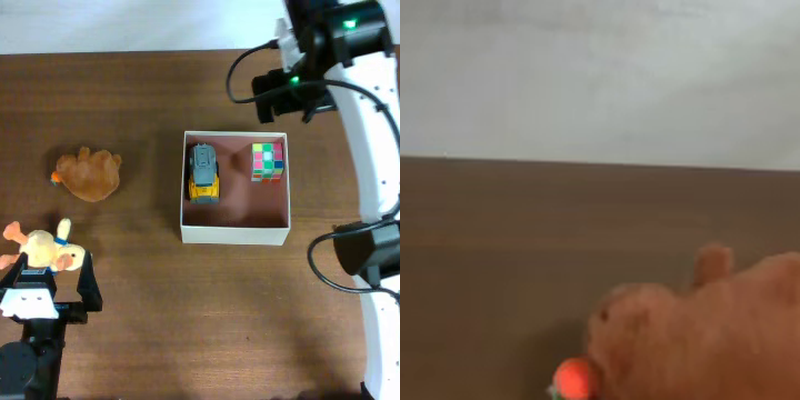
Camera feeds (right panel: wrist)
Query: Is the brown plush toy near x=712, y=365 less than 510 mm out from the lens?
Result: yes
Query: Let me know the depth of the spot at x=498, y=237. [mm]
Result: 518 mm
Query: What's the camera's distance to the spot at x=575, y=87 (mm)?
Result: 612 mm
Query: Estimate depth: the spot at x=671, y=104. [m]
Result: 0.608 m
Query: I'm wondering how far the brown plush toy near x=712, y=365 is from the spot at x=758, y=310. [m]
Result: 0.030 m
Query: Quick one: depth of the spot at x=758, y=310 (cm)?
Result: 29.3 cm
